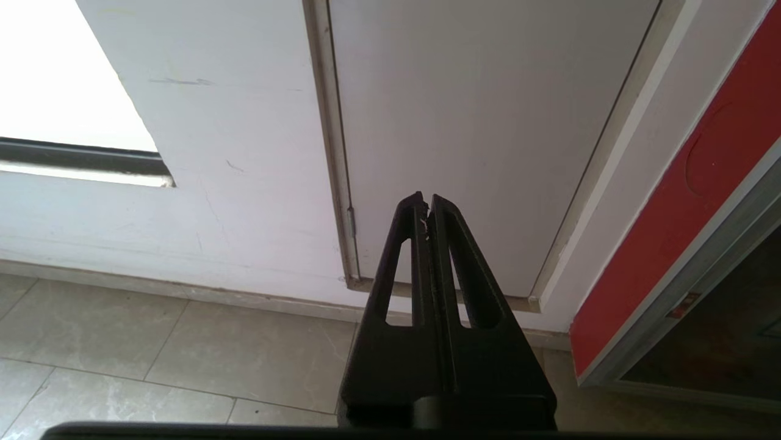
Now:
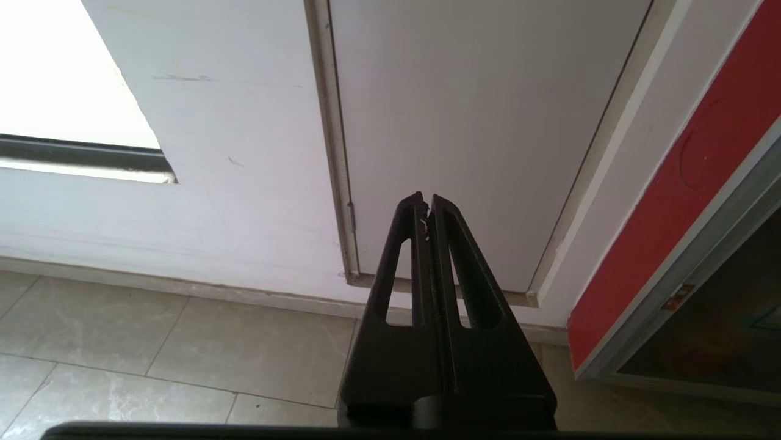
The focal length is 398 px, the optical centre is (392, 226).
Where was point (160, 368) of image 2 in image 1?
[159, 373]
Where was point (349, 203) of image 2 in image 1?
[349, 207]
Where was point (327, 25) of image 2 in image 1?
[326, 28]
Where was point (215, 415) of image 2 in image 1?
[213, 420]
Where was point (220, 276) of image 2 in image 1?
[219, 280]
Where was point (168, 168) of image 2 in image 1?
[166, 172]
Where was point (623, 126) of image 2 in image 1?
[628, 131]
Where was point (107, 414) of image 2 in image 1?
[105, 419]
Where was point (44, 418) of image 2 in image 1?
[42, 423]
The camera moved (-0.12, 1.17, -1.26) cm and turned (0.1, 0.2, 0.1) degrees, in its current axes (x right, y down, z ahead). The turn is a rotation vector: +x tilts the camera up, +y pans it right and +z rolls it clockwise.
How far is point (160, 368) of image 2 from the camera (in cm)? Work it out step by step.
In image 1: (159, 373)
Lens distortion: small
Corrected for the turn = (159, 373) rotated by (-0.1, -0.2, -0.1) degrees = (157, 375)
Shift in y = 375 - 368 = 7 px, too small to triangulate
Depth ≈ 116.7 cm
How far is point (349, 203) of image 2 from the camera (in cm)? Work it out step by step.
In image 1: (349, 207)
Lens distortion: small
Corrected for the turn = (349, 207) rotated by (-0.1, -0.2, -0.1) degrees = (348, 208)
Shift in y = 208 - 203 = 5 px, too small to triangulate
Depth ≈ 96.5 cm
